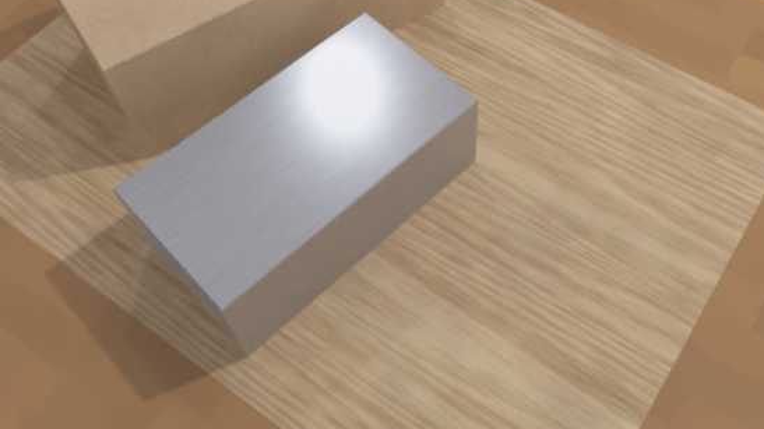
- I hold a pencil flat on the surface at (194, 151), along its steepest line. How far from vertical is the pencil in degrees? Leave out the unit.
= 90
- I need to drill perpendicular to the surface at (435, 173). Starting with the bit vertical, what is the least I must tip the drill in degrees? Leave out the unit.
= 90
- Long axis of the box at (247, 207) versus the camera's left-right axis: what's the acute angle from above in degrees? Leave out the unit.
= 43
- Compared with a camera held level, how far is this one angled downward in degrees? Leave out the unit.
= 61
